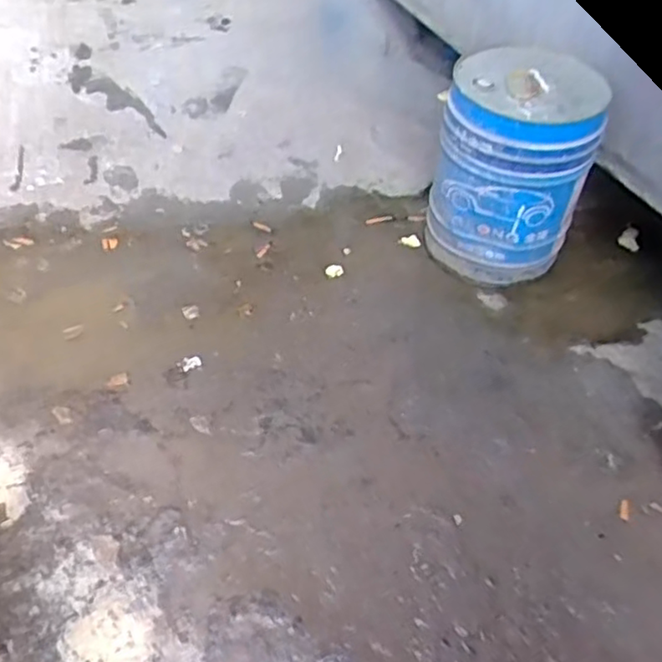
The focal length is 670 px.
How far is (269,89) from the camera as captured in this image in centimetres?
159.0

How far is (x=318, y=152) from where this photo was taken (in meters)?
1.494

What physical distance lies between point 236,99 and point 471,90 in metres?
0.693

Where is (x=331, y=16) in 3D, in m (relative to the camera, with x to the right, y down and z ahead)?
(0.001, -0.850, 1.799)

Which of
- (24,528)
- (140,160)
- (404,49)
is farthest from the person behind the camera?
(404,49)

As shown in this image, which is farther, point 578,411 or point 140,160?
point 140,160

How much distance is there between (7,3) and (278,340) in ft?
4.195

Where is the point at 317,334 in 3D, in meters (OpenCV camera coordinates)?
(-0.024, 0.007, 1.166)

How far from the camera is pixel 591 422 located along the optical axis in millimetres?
1013

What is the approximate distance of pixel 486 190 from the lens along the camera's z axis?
110.6 centimetres

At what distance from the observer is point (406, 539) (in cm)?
90.9

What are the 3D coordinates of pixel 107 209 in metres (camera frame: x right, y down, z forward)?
(-0.468, -0.254, 1.393)

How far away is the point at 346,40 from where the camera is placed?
1766mm

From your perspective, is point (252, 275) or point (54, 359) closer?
point (54, 359)

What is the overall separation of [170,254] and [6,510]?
0.577m

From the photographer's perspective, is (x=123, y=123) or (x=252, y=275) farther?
(x=123, y=123)

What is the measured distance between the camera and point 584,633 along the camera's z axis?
834mm

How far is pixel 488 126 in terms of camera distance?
1023 millimetres

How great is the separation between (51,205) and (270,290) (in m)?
0.522

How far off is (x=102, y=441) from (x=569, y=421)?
0.714 meters

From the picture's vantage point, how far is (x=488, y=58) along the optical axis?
1128mm

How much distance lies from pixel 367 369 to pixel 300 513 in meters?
0.269

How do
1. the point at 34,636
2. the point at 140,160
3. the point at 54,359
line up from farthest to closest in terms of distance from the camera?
the point at 140,160, the point at 54,359, the point at 34,636
